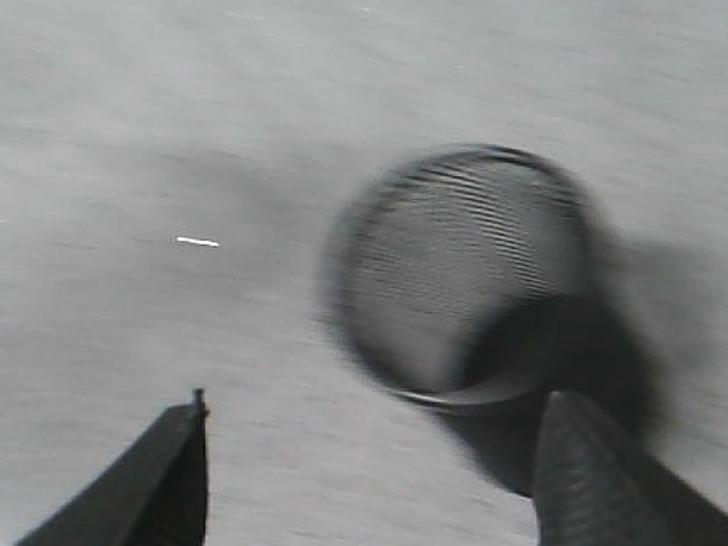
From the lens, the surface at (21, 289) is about 50.0 cm away.
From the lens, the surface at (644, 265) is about 32.8 cm away.
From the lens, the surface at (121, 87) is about 56.8 cm away.
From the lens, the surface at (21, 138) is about 59.2 cm away.
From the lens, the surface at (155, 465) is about 9.4 cm away.
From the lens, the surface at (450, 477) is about 31.8 cm away.
